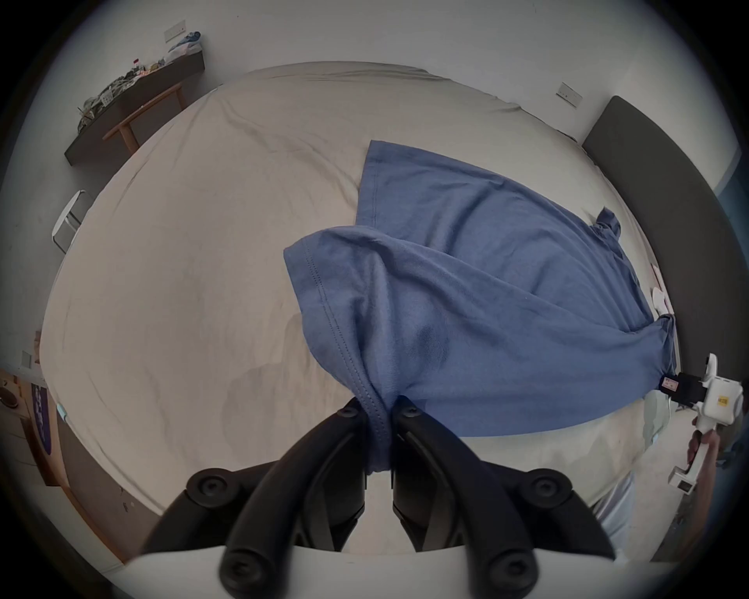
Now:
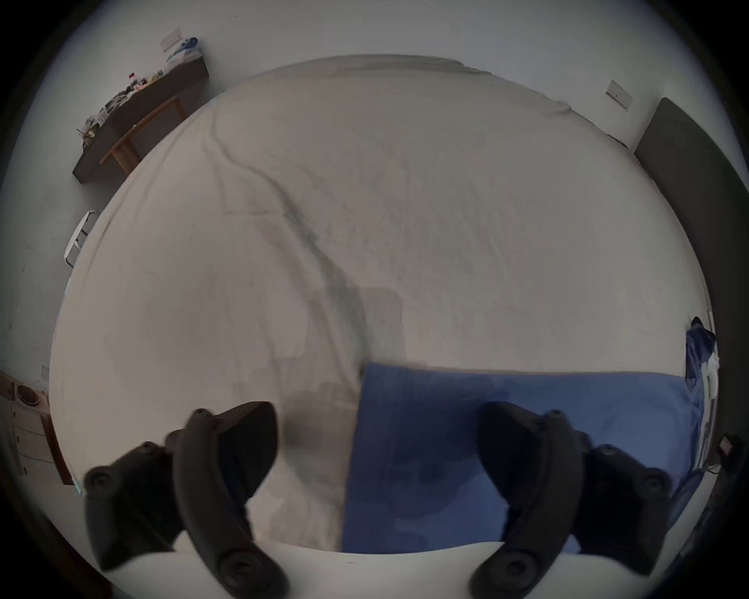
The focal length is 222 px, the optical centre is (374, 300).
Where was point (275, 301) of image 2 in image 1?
[318, 178]
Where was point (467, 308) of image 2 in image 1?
[408, 182]
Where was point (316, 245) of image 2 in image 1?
[336, 161]
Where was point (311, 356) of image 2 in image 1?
[338, 193]
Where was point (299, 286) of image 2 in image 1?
[330, 173]
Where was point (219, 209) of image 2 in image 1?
[270, 149]
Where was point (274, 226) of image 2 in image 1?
[312, 155]
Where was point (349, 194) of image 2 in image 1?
[350, 145]
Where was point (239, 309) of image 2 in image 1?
[297, 181]
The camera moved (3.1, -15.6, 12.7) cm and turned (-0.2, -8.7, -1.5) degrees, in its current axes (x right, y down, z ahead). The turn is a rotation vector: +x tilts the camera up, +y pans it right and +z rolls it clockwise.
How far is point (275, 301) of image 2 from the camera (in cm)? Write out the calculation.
Match in image 1: (318, 178)
Lens distortion: too large to triangulate
Estimated depth: about 12.6 cm
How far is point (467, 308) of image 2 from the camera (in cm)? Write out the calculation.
Match in image 1: (408, 182)
Lens distortion: too large to triangulate
Estimated depth: about 12.2 cm
